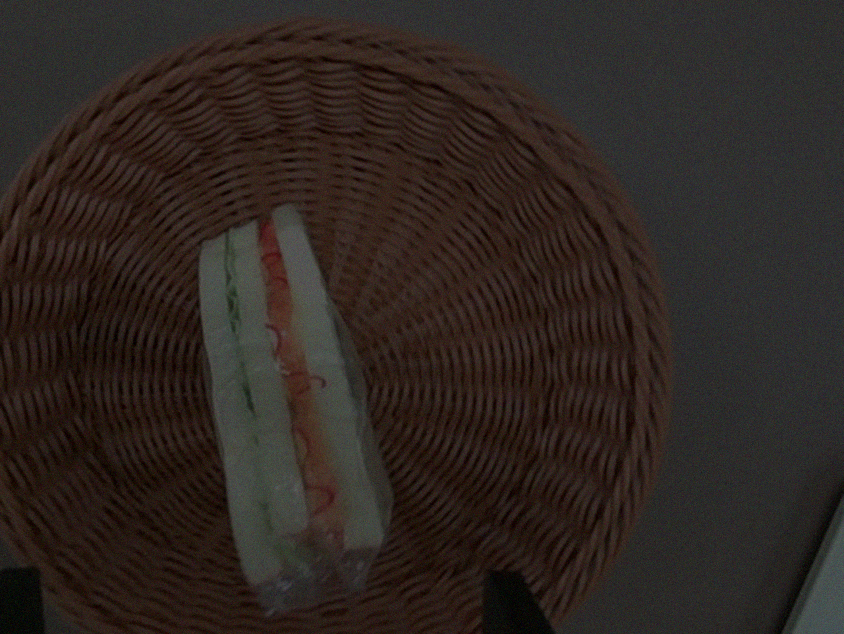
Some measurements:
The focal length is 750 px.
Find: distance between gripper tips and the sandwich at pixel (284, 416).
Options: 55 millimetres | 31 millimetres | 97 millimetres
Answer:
97 millimetres
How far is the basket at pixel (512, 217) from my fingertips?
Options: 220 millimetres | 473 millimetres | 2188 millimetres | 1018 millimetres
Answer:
220 millimetres
